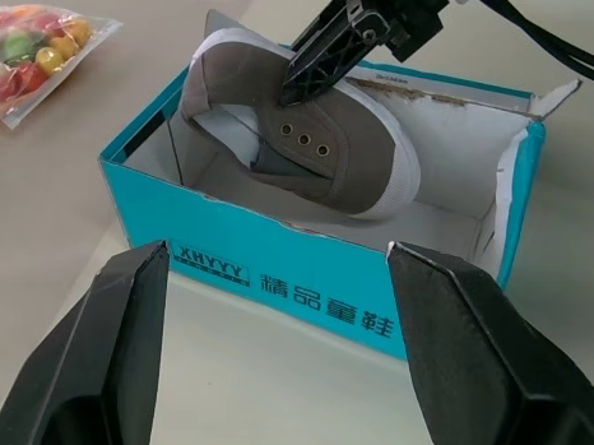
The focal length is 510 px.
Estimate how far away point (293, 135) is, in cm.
25.7
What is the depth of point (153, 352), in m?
0.078
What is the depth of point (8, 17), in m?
0.441
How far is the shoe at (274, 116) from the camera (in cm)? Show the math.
Physical size ≈ 13.1 cm
Opposite edges: (189, 71), (416, 192)
Size in pixels = √((416 - 189)² + (192 - 71)²) = 257 px
Depth = focal length · physical size / size in pixels = 510 · 13.1 / 257 = 26.0 cm
